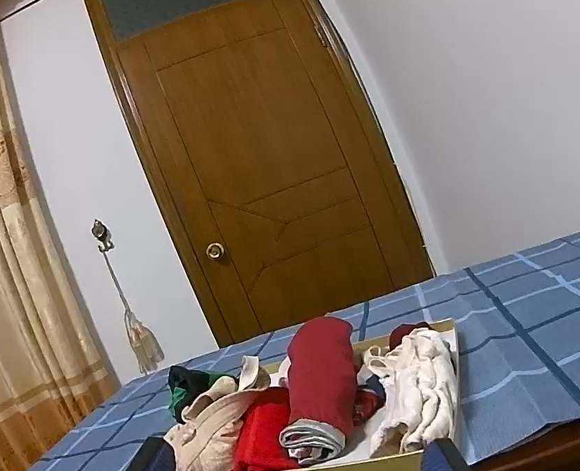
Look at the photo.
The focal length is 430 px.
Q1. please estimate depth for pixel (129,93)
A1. 1.54 m.

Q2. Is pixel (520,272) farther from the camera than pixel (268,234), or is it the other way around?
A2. Pixel (268,234).

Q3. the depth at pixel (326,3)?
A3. 1.65 m.

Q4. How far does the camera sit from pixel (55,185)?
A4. 1.49 m.

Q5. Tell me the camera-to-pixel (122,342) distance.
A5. 1.52 m.

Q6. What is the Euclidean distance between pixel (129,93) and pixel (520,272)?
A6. 1.49 m.

